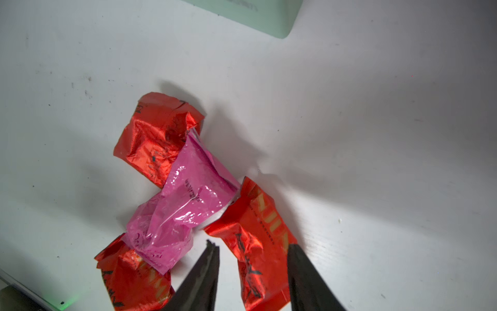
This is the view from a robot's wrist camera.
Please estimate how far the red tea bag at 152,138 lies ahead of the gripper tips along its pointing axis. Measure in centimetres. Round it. about 7 cm
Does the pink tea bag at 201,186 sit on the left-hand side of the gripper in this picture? yep
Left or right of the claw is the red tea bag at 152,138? left
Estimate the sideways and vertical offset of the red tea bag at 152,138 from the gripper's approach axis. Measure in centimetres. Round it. 8 cm left; 4 cm up
